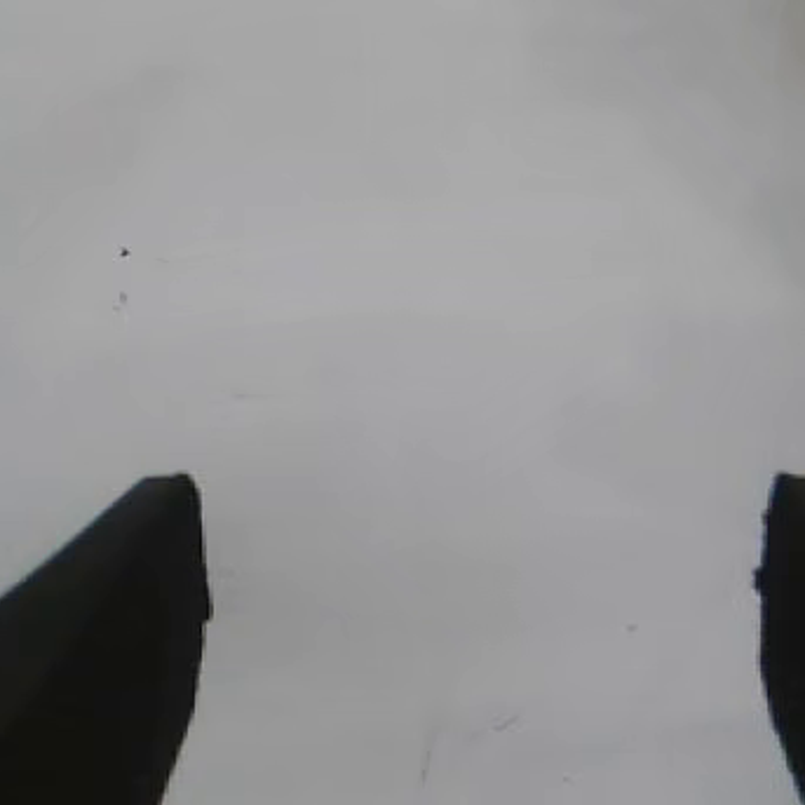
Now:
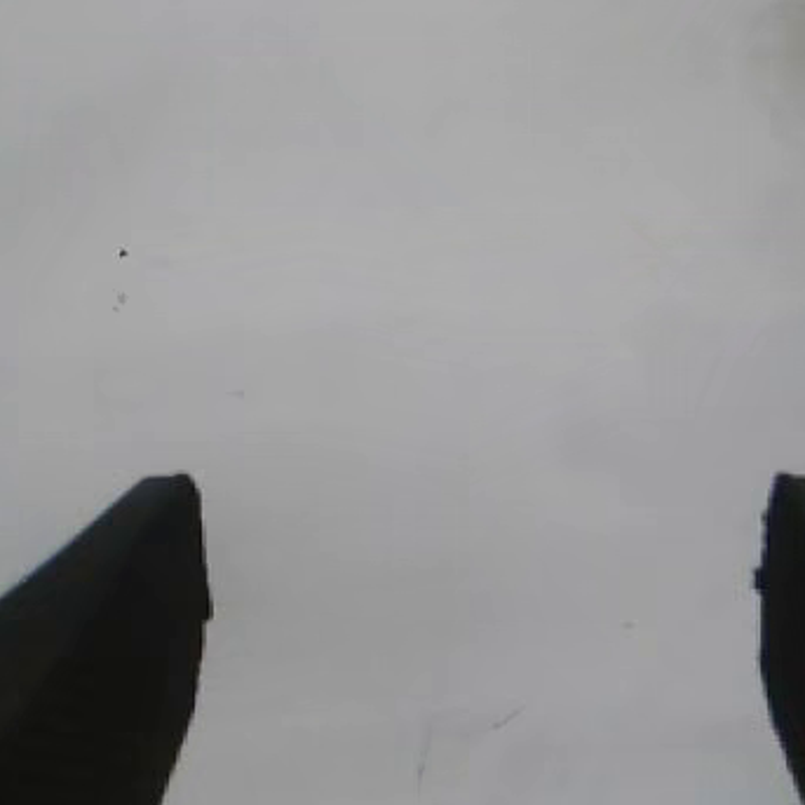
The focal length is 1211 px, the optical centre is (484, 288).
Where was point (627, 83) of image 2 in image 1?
[631, 82]
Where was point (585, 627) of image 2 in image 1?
[586, 629]
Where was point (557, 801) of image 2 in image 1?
[558, 804]
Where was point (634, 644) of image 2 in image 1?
[636, 646]
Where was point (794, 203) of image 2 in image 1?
[798, 203]
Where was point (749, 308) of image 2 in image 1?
[753, 309]
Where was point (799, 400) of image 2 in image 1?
[802, 401]
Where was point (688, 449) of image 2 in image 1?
[691, 451]
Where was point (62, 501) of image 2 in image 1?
[63, 500]
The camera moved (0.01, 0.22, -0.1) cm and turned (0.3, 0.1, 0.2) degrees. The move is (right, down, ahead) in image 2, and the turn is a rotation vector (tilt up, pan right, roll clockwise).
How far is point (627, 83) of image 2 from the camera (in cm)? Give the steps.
In image 1: (631, 82)
Lens distortion: small
Corrected for the turn = (631, 82) rotated by (-0.3, -0.1, -0.2) degrees = (628, 88)
Parallax in y = 88 - 83 = 5 px, too small to triangulate
Depth by eye: about 47.5 cm
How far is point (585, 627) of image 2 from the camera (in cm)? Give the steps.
In image 1: (586, 629)
Lens distortion: small
Corrected for the turn = (586, 629) rotated by (-0.3, -0.1, -0.2) degrees = (585, 635)
Parallax in y = 635 - 627 = 8 px, too small to triangulate
Depth by eye: about 35.0 cm
